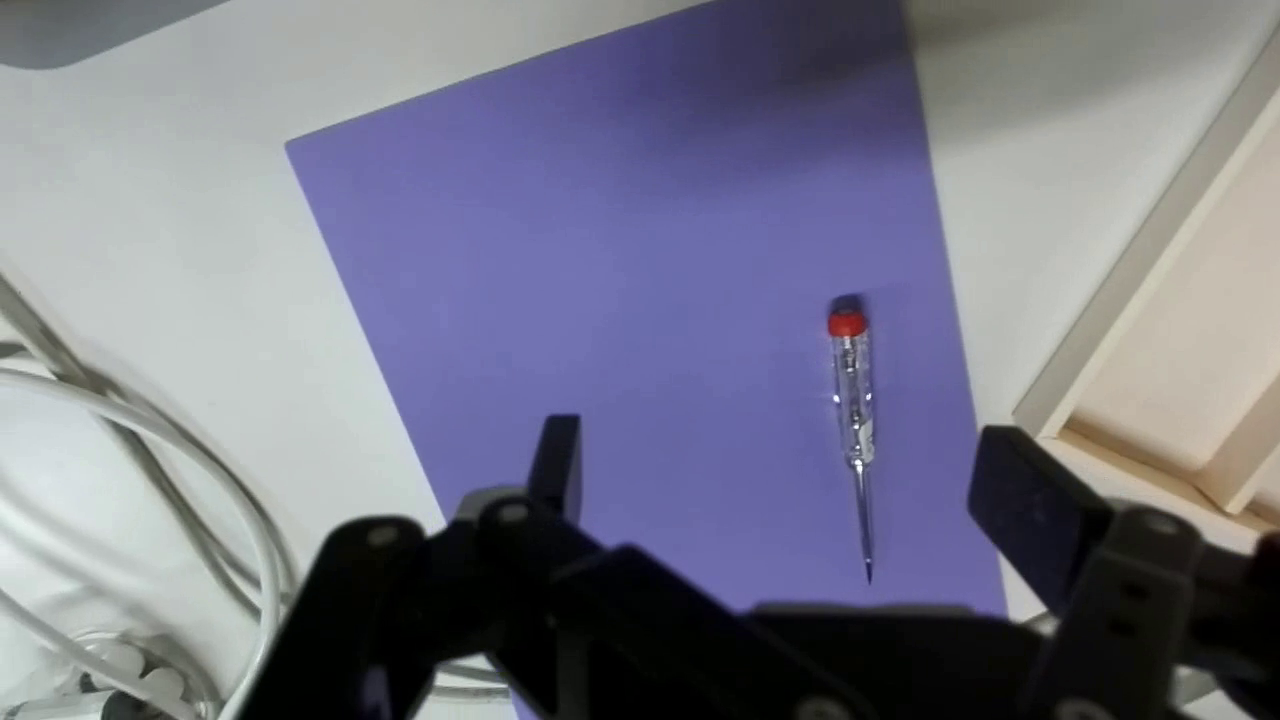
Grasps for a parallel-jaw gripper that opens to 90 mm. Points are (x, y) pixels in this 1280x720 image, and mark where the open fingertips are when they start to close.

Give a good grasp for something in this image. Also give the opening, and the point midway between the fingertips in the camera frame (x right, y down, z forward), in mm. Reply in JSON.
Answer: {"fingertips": [[812, 421], [894, 410]], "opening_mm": 36, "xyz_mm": [95, 24, 334]}

